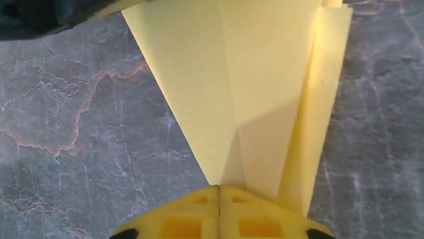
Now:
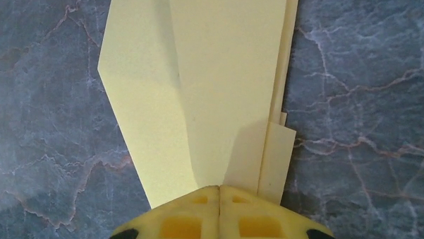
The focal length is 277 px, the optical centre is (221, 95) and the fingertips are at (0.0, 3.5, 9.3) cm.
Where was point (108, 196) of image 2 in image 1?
[117, 110]
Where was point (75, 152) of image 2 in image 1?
[76, 71]
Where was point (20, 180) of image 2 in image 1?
[11, 115]
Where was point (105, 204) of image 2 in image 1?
[114, 118]
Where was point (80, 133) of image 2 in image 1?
[82, 50]
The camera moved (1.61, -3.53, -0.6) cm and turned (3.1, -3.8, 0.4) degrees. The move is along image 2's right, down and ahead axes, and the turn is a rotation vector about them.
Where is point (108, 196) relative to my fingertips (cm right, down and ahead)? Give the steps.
Match in image 1: (117, 110)
Lens distortion: small
Without the rotation = (117, 110) rotated by (-3.1, 3.8, -0.4) degrees = (137, 125)
Disparity in y = 125 - 196 = -71 px
Pixels from centre = 125 - 95 = 30 px
Depth = (focal length * move down - pixels from centre * move ahead) / disparity = (277 * (-3.53) - 30 * (-0.6)) / (-71) = (-977.81 - (-18)) / (-71) = -959.81 / (-71) = 13.5 cm
Right of the camera = (x - centre x) * depth / focal length = (108 - 221) * 13.5 / 277 = -5.5 cm
Down from the camera = (y - centre y) * depth / focal length = (196 - 95) * 13.5 / 277 = 4.9 cm
Offset = (right, down, depth) - fingertips = (-5.5, 4.9, 13.5) - (0.0, 3.5, 9.3) = (-5.5, 1.4, 4.2) cm
Between the fingers? no
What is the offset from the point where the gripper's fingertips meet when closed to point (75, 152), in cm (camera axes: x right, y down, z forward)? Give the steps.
Match in image 1: (76, 71)
Lens distortion: small
Without the rotation = (76, 71) rotated by (-3.1, 3.8, -0.4) degrees = (99, 87)
Disparity in y = 87 - 152 = -65 px
Pixels from centre = 87 - 95 = -8 px
Depth = (focal length * move down - pixels from centre * move ahead) / disparity = (277 * (-3.53) - (-8) * (-0.6)) / (-65) = (-977.81 - 4.8) / (-65) = -982.61 / (-65) = 15.1 cm
Right of the camera = (x - centre x) * depth / focal length = (75 - 221) * 15.1 / 277 = -8.0 cm
Down from the camera = (y - centre y) * depth / focal length = (152 - 95) * 15.1 / 277 = 3.1 cm
Offset = (right, down, depth) - fingertips = (-8.0, 3.1, 15.1) - (0.0, 3.5, 9.3) = (-8.0, -0.4, 5.8) cm
Between the fingers? no
